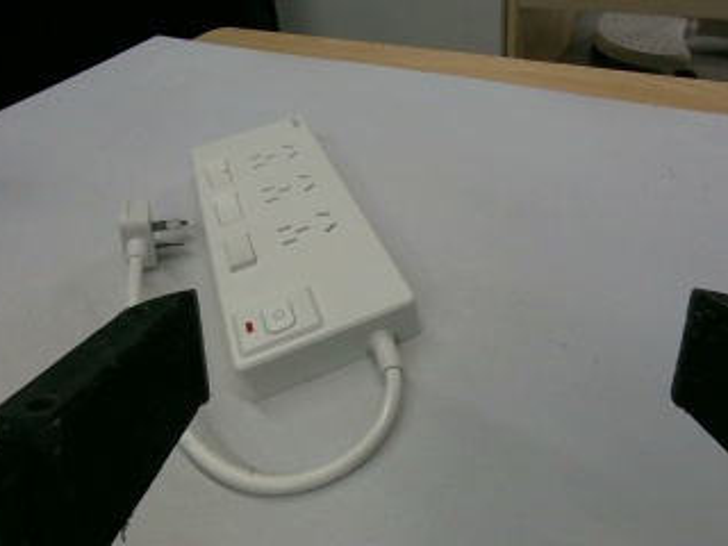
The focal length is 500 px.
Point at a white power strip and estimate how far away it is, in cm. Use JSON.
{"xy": [310, 287], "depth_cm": 23.7}
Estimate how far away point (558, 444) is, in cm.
19.1
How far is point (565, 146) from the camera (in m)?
0.337
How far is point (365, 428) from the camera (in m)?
0.207
